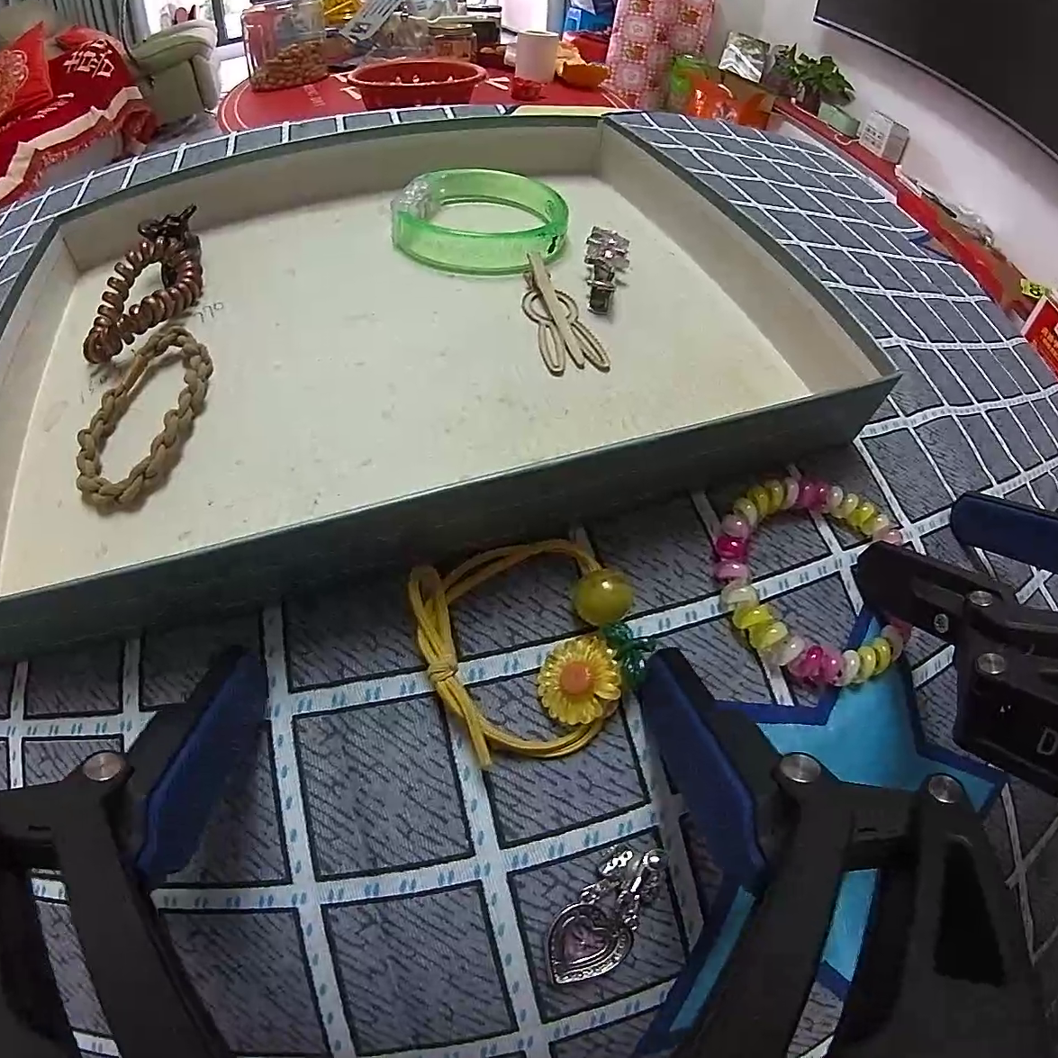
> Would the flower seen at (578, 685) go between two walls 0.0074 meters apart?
No
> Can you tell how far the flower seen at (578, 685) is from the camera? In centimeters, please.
10.9 centimeters
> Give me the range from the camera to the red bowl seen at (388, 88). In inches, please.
20.7 inches
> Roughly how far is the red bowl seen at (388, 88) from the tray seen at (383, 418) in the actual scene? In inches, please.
23.7 inches
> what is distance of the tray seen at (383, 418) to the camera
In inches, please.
6.1 inches
